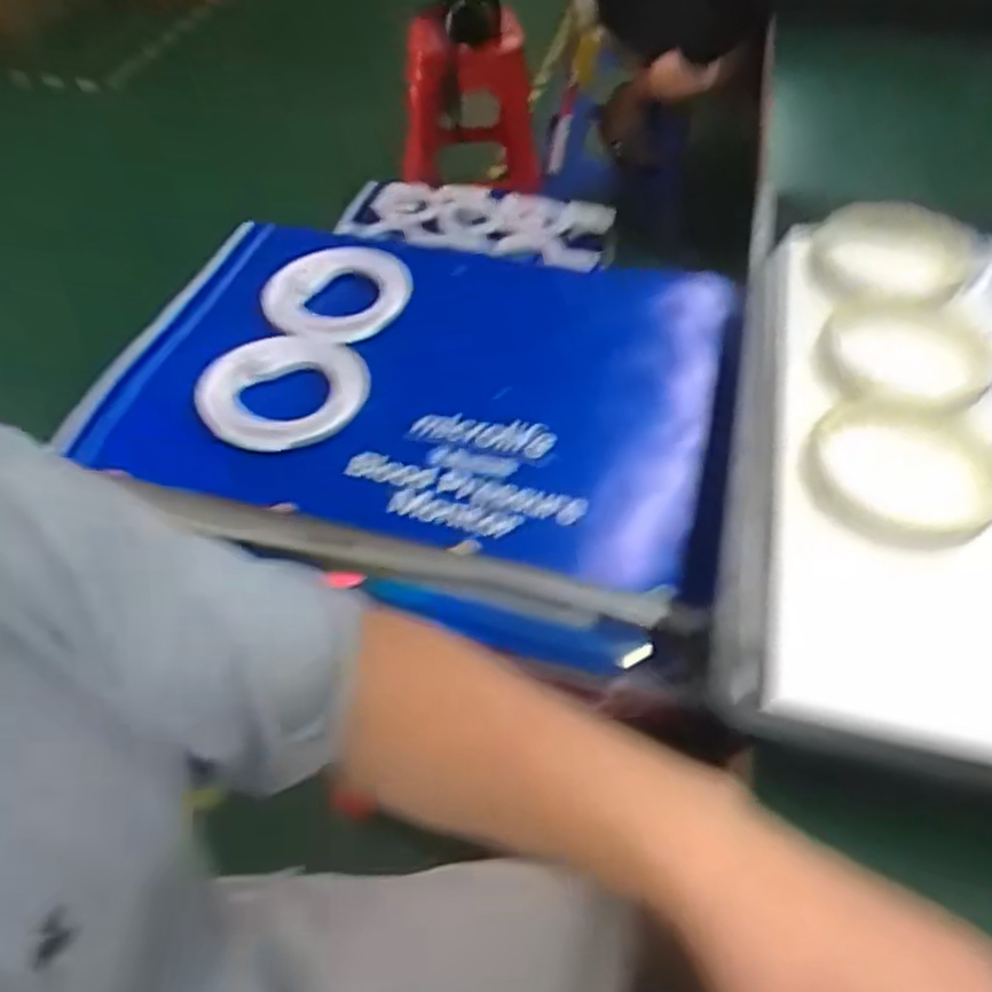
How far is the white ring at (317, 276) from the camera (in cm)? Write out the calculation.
Edge pixels: (267, 280), (406, 304)
Physical size ≈ 13.8 cm
Size in pixels = √((406 - 267)² + (304 - 280)²) = 141 px
Focal length ≈ 810 px
Depth = focal length × physical size / size in pixels = 810 × 13.8 / 141 = 79.3 cm
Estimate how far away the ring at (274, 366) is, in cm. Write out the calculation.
Edge pixels: (196, 412), (368, 369)
Physical size ≈ 15.1 cm
Size in pixels = √((368 - 196)² + (412 - 369)²) = 177 px
Depth = focal length × physical size / size in pixels = 810 × 15.1 / 177 = 69.1 cm
